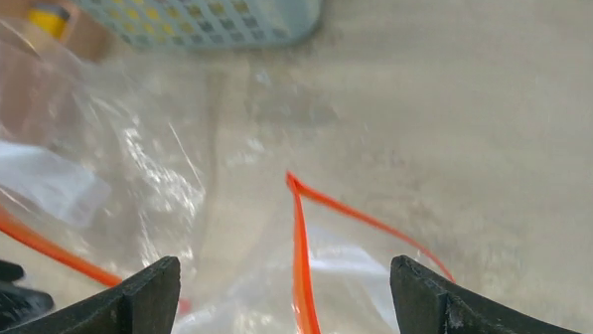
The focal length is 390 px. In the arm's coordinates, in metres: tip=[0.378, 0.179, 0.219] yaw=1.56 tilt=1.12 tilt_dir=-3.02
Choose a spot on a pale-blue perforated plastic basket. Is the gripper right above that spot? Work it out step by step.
Pale-blue perforated plastic basket: pixel (152, 13)
Spot straight below the gripper: (349, 287)
Gap right in the image ~ -0.157 m
Gap up in the image ~ 0.244 m
Image right, in the arm's axes = (cos(yaw), sin(yaw)) = (cos(1.56), sin(1.56)) = (0.011, 1.000)
Image up, in the arm's axes = (-sin(yaw), cos(yaw)) = (-1.000, 0.011)
Move = gap right * image right + gap up * image up = -0.157 * (0.011, 1.000) + 0.244 * (-1.000, 0.011) = (-0.246, -0.154) m
Goal = tip + move = (0.378, 0.179) + (-0.246, -0.154) = (0.132, 0.025) m
Distance to move = sqrt((-0.246)**2 + (-0.154)**2) = 0.290 m
Lined up (within 0.02 m)? 0.290 >= 0.02, so no
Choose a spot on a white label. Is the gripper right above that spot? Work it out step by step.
White label: pixel (66, 190)
Spot straight below the gripper: (349, 287)
Gap right in the image ~ -0.241 m
Gap up in the image ~ 0.087 m
Image right, in the arm's axes = (cos(yaw), sin(yaw)) = (cos(1.56), sin(1.56)) = (0.011, 1.000)
Image up, in the arm's axes = (-sin(yaw), cos(yaw)) = (-1.000, 0.011)
Move = gap right * image right + gap up * image up = -0.241 * (0.011, 1.000) + 0.087 * (-1.000, 0.011) = (-0.090, -0.240) m
Goal = tip + move = (0.378, 0.179) + (-0.090, -0.240) = (0.288, -0.061) m
Distance to move = sqrt((-0.090)**2 + (-0.240)**2) = 0.256 m
Lined up (within 0.02 m)? 0.256 >= 0.02, so no
